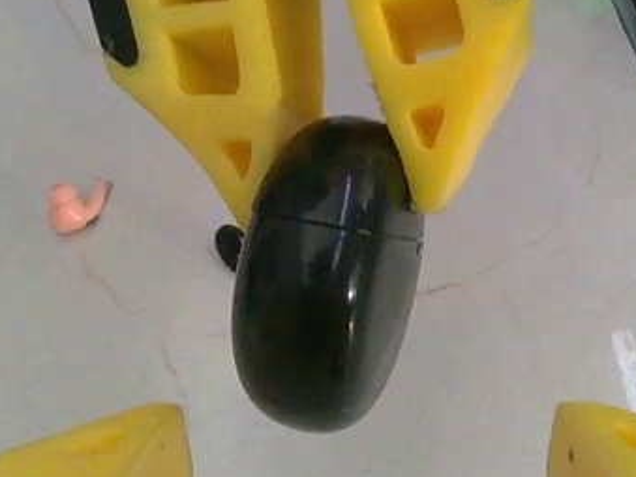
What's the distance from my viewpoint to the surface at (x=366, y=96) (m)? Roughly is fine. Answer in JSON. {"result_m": 0.36}
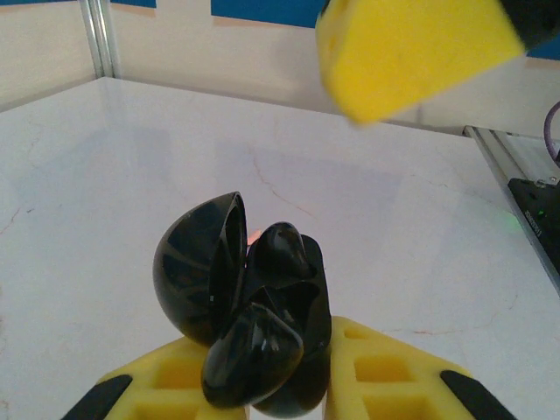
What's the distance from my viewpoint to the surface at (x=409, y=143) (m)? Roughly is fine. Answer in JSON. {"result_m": 0.54}
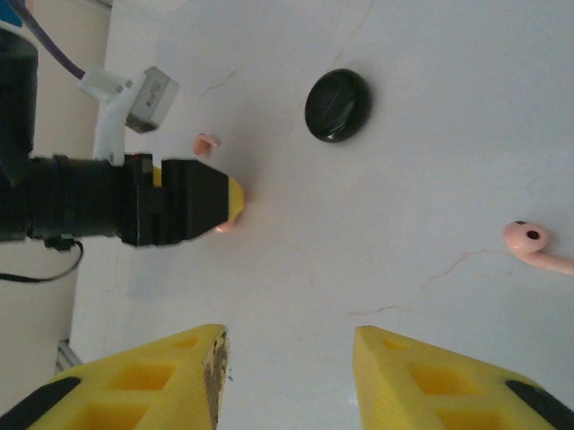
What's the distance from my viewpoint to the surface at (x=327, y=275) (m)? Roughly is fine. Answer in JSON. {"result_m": 0.24}
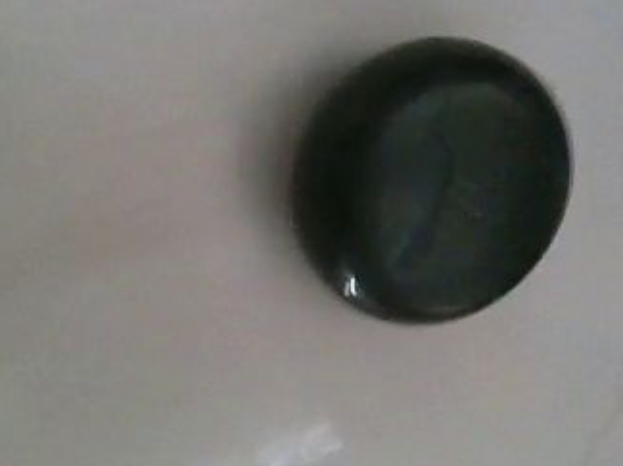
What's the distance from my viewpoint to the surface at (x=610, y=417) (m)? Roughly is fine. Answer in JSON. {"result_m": 0.18}
